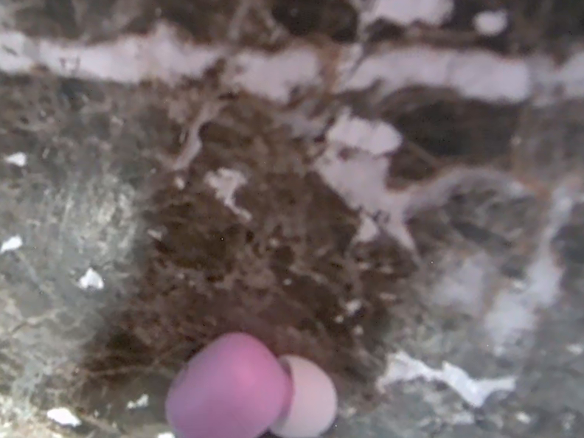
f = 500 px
1. What's the z-distance of point <473, 2> from the camera? Use millimeters. Answer in a sentence.
It's about 72 millimetres away.
2. how far away is point <214, 436> from the camera in this shot
Use millimeters. Answer in a sentence.
I'd estimate 86 millimetres.
3. Point <4, 108> is how far from the camera? Use millimeters. Tell me briefly.
72 millimetres.
4. How far off is point <37, 82> from whoever took this picture? Use millimeters. Tell me briefly.
Depth: 71 millimetres.
5. Looking at this photo, what's the depth of point <424, 250>? Use millimeters. Tell me briefly.
About 85 millimetres from the camera.
